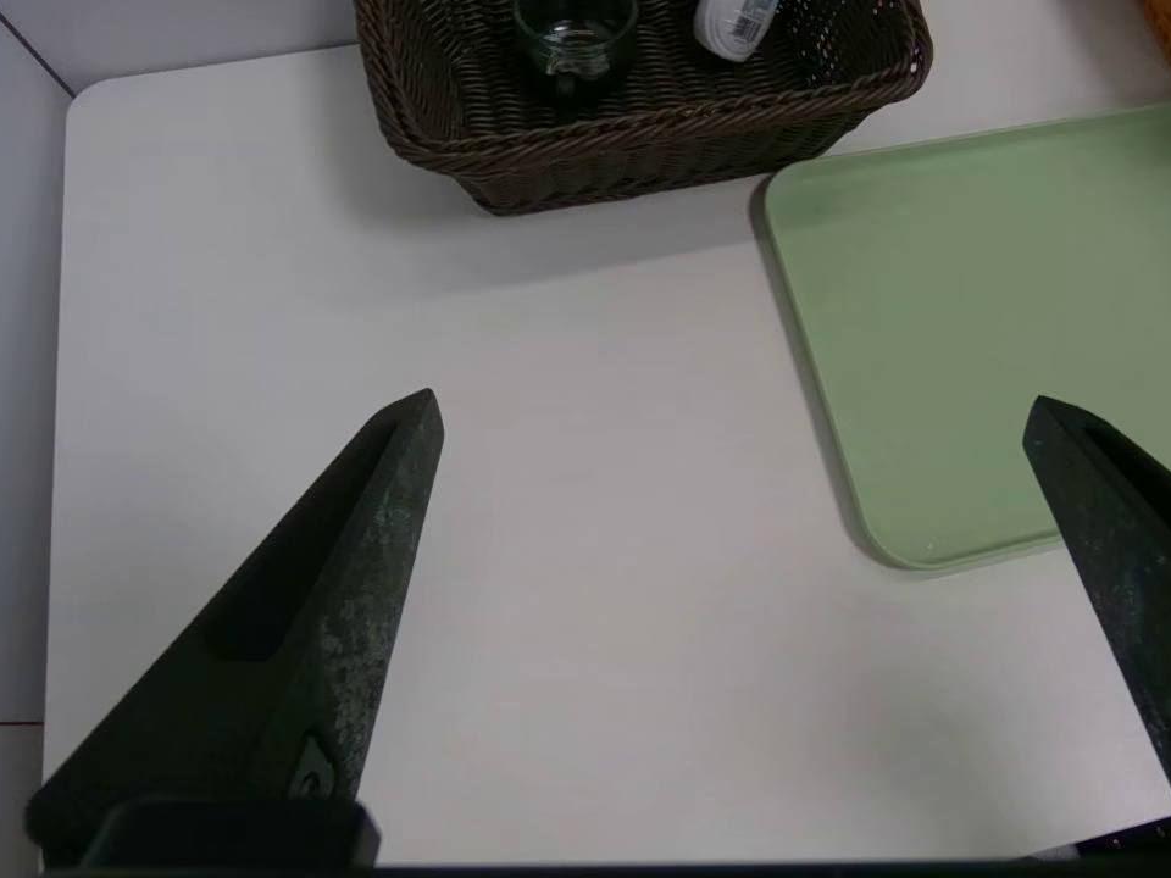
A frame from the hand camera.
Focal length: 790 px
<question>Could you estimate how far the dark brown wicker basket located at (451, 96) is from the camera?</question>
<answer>50.3 centimetres</answer>
